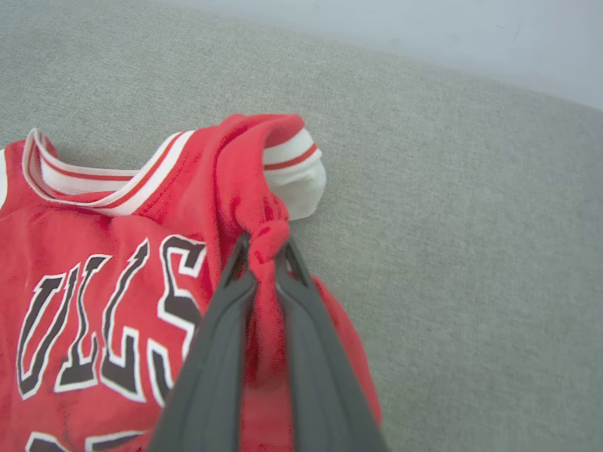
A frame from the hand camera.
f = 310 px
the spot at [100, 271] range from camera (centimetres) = 14.1
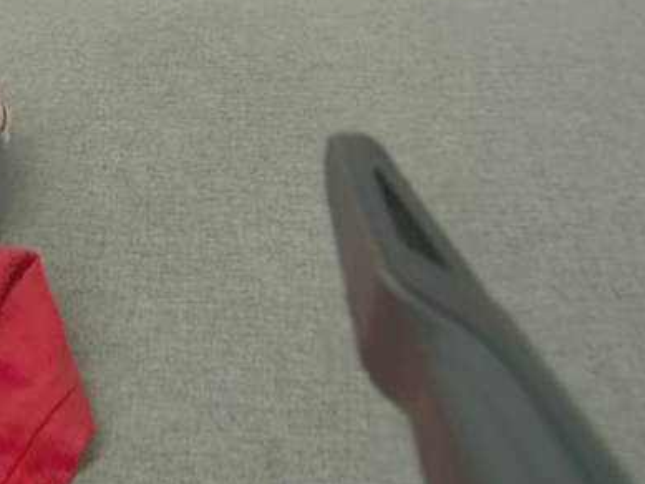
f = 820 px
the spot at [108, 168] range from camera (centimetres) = 30.6
